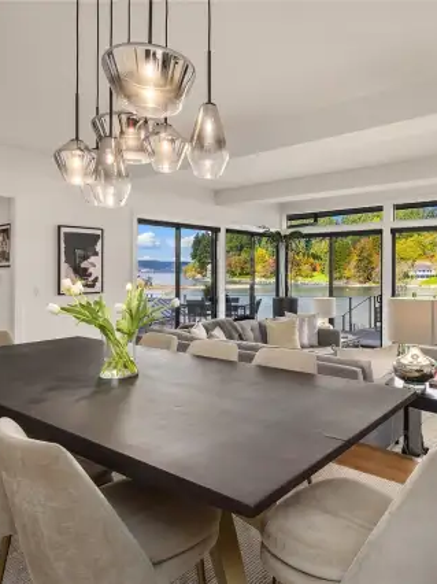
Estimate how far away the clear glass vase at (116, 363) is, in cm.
214.5
